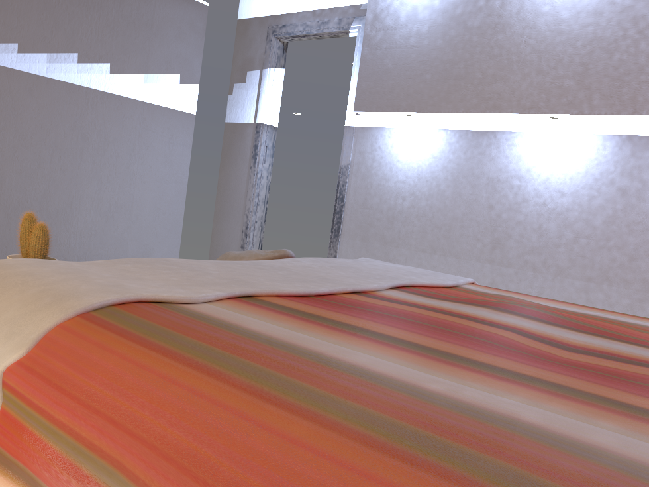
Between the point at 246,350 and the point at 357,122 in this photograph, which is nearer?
the point at 246,350

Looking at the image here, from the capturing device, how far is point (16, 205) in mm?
3887

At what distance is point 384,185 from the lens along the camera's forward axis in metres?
4.15

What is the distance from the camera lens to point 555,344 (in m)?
1.31

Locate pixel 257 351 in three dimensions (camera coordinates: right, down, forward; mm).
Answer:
(-103, 166, 906)

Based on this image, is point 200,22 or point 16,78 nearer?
point 16,78

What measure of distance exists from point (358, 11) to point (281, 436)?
163 inches

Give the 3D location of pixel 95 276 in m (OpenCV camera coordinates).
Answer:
(-0.50, 0.07, 1.27)

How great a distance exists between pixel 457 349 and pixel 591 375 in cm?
23

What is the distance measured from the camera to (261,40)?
16.2ft

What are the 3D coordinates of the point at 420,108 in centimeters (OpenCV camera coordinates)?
(61, -86, 373)

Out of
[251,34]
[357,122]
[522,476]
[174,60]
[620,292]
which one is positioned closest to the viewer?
[522,476]

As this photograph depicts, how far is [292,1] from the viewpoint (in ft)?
15.5

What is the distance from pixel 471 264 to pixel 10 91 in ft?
10.3

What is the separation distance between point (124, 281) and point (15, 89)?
3143 mm

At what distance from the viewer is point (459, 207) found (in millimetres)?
3790

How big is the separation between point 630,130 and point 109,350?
3.12 meters

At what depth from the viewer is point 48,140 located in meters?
3.99

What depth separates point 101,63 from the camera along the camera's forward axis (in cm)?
420

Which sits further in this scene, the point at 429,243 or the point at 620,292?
the point at 429,243

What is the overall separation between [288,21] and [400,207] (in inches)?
74.2

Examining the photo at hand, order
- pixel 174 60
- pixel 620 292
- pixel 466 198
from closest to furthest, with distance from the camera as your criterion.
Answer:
pixel 620 292 < pixel 466 198 < pixel 174 60

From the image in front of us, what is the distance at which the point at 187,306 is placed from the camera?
1.17 m
